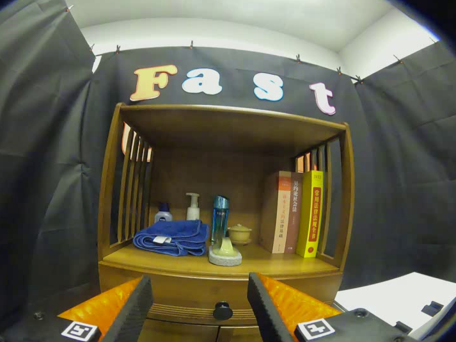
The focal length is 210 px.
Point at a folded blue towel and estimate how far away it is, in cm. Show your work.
Location: (171, 237)
Edges: (132, 237), (208, 237)
Span in pixels = 208 - 132 = 76 px
True span ~ 21.1 cm
Depth = focal length * true span / span in pixels = 210 * 21.1 / 76 = 58.3 cm
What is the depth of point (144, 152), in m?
0.71
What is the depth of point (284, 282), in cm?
39.4
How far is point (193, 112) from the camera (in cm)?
46.9
